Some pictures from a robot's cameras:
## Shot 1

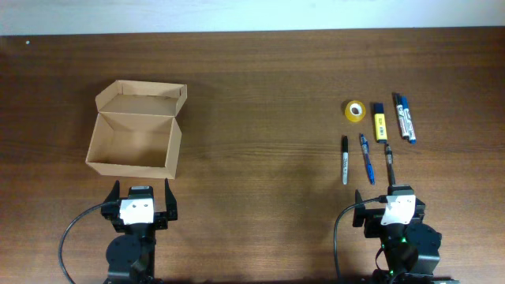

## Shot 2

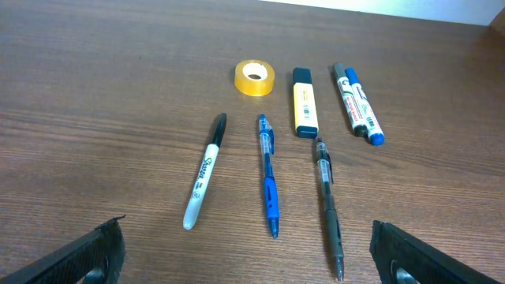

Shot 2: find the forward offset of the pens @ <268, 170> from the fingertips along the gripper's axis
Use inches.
5.7 inches
